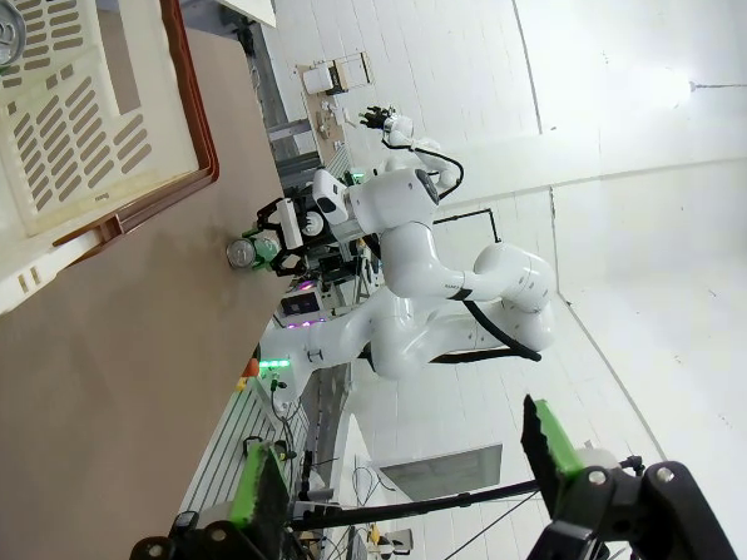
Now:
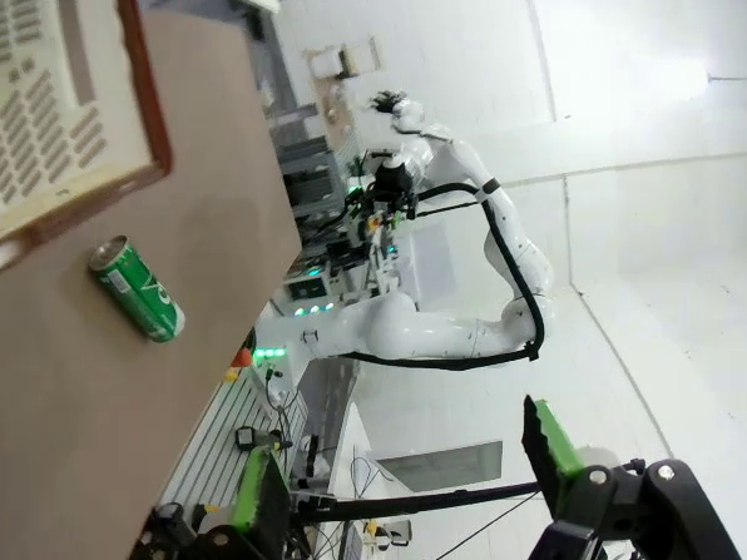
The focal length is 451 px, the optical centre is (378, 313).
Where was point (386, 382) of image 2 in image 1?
[378, 396]
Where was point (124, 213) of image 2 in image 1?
[145, 222]
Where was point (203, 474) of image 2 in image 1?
[214, 482]
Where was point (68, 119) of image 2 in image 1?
[111, 125]
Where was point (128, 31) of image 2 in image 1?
[172, 42]
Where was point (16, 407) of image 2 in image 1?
[48, 410]
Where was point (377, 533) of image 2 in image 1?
[380, 541]
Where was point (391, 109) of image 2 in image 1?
[381, 124]
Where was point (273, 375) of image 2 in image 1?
[278, 386]
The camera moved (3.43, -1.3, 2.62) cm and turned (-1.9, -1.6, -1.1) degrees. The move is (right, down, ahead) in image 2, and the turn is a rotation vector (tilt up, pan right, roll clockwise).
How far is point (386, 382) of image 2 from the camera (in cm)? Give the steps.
Same point in image 1: (378, 396)
Lens distortion: small
Without the rotation = (378, 396) rotated by (1.9, 1.6, 1.1) degrees = (389, 381)
Parallax in x = 389 - 386 = 3 px, too small to triangulate
Depth ≈ 365.8 cm
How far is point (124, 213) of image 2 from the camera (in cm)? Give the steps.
Same point in image 1: (145, 222)
Lens distortion: too large to triangulate
Depth ≈ 47.5 cm
